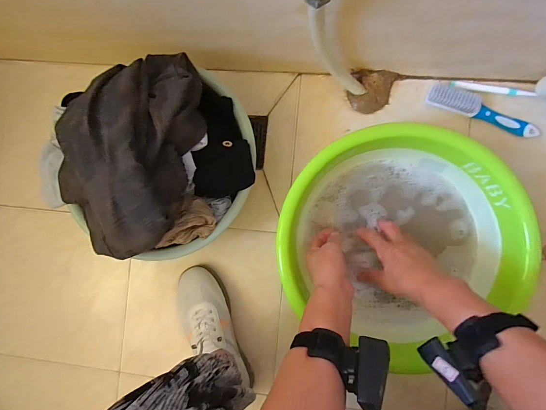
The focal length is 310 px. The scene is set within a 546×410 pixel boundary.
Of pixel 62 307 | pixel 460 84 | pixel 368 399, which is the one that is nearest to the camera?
pixel 368 399

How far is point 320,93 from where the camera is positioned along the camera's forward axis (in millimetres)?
586

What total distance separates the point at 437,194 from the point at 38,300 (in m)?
0.790

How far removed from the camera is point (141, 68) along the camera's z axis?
412 mm

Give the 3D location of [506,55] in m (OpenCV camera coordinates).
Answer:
(0.363, -0.232, 0.504)

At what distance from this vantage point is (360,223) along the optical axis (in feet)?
1.726

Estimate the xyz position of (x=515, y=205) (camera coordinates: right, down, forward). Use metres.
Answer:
(0.332, 0.001, 0.439)

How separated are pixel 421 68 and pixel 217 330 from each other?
0.559 meters

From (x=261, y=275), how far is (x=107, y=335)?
1.082 feet

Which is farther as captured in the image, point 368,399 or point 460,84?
point 460,84

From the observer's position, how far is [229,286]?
59.1cm

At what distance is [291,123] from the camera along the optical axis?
0.592 m

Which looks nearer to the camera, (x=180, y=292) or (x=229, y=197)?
(x=229, y=197)

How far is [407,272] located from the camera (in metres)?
0.413

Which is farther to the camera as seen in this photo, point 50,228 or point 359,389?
point 50,228

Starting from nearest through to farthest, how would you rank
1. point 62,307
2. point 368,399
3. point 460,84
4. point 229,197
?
1. point 368,399
2. point 229,197
3. point 460,84
4. point 62,307

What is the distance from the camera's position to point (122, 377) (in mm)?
592

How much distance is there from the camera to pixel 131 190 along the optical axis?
348mm

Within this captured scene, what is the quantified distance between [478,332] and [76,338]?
67.5cm

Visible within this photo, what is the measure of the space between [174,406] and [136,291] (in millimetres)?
366

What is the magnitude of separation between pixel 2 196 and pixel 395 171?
30.25 inches

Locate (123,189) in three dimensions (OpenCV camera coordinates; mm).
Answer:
(-171, -18, 350)

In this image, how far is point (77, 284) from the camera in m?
0.617
